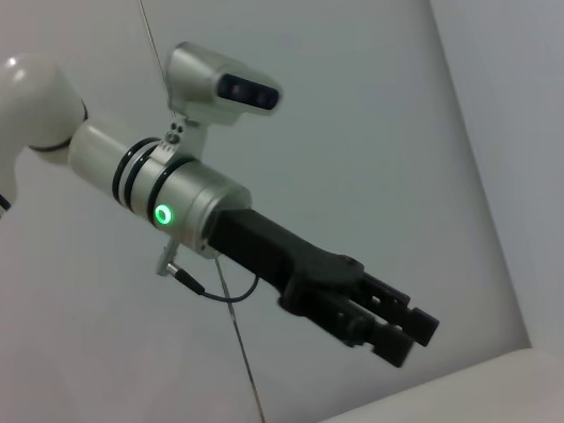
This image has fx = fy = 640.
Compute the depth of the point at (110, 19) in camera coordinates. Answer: about 842 mm
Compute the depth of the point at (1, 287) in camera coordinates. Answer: about 821 mm
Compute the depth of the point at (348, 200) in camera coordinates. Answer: about 906 mm
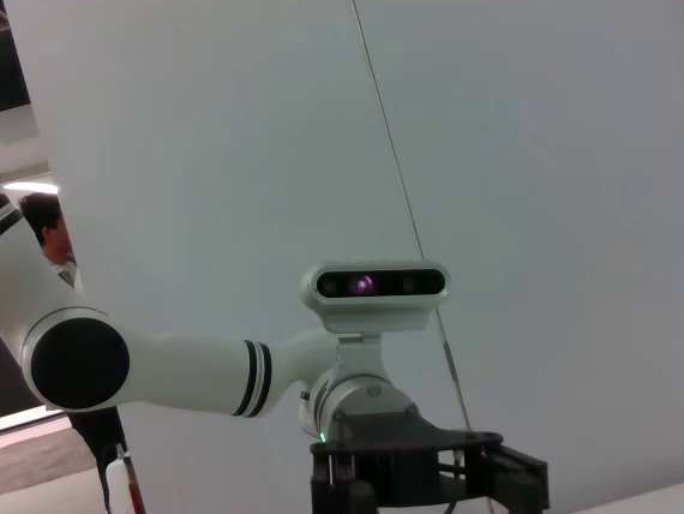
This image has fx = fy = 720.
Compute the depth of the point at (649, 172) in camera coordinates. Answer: about 834 mm
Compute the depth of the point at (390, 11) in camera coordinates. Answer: about 837 mm
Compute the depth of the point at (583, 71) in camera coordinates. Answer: about 833 mm
